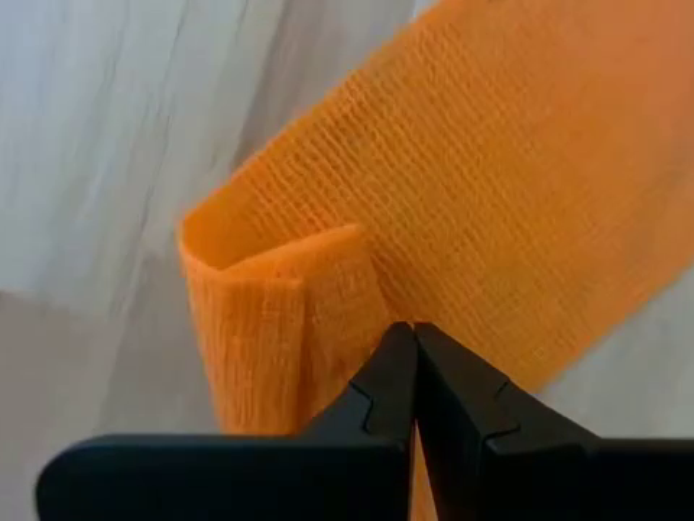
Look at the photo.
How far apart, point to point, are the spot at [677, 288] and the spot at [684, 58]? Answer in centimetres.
~6.0 cm

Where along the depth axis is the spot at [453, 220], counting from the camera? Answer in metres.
The spot at [453, 220] sits about 0.115 m away.

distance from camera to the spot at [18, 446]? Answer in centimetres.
12.1 cm from the camera.

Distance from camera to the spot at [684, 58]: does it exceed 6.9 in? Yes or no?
no

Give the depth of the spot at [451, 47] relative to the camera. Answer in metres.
I'd estimate 0.108 m.

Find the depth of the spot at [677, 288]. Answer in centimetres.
Roughly 12.3 cm.

